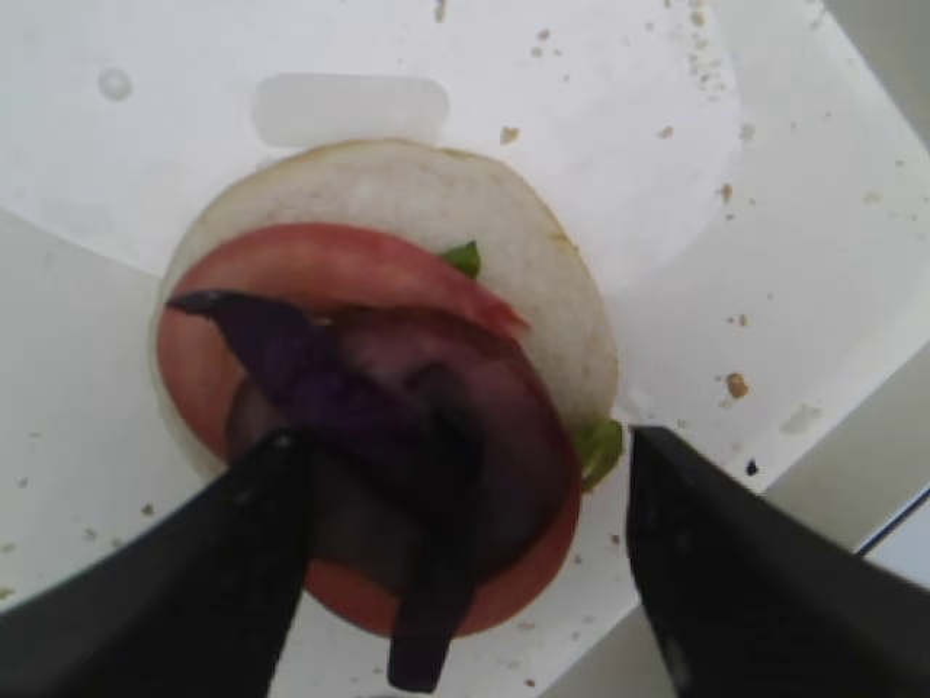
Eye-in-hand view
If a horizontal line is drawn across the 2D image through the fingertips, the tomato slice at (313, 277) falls above it.
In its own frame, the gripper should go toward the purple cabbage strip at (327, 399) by 2.4 cm to the left and 1.5 cm up.
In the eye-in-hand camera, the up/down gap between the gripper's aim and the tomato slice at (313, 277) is 3.0 cm up.
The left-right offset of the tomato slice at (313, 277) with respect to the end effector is 2.8 cm to the left.
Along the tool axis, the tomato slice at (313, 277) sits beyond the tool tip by 1.9 cm.
